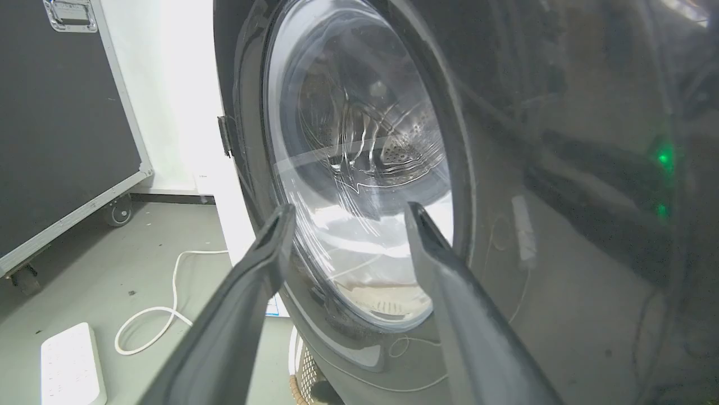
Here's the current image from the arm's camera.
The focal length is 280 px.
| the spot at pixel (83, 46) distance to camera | 802 millimetres |
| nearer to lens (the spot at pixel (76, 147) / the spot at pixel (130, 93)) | the spot at pixel (76, 147) |
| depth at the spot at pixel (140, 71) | 934 millimetres |
